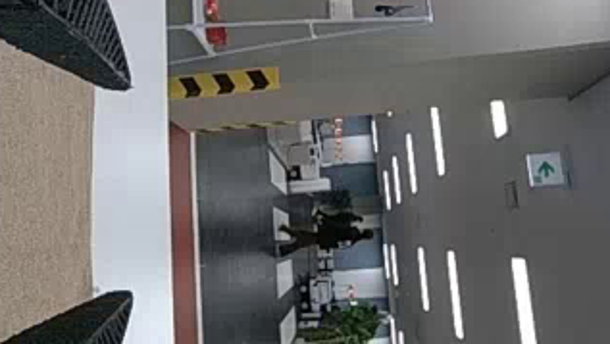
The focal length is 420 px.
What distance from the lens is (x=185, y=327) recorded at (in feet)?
9.15

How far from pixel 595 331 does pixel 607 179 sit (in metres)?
1.03

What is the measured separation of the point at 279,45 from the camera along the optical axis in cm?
217.6

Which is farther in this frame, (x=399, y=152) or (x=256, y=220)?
(x=399, y=152)

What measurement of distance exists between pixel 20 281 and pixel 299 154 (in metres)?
8.45

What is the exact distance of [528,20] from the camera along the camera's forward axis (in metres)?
2.16

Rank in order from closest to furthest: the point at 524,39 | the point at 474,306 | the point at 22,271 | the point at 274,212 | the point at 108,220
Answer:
the point at 22,271 < the point at 108,220 < the point at 524,39 < the point at 474,306 < the point at 274,212

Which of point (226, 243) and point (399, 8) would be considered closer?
point (399, 8)

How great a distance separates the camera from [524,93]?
2.73 metres

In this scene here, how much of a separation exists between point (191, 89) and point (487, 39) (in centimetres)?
158.0

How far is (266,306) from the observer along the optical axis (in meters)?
5.46

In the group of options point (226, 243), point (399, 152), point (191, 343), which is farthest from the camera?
point (399, 152)

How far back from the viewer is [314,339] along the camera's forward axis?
808.7 cm

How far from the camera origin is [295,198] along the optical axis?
9.97 m

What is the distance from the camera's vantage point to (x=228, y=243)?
158.95 inches

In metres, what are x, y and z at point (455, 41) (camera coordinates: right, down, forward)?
(0.767, -0.670, 2.180)

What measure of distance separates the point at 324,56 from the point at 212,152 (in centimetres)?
186.6

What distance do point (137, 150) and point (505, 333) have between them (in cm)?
473.9

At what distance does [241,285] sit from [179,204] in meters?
1.78

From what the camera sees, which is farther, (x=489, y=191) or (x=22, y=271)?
(x=489, y=191)

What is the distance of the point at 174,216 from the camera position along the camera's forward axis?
2.78 m

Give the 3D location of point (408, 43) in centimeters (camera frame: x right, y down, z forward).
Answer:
(53.7, -66.9, 220.5)

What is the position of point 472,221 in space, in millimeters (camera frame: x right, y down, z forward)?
(2069, 622, 5193)
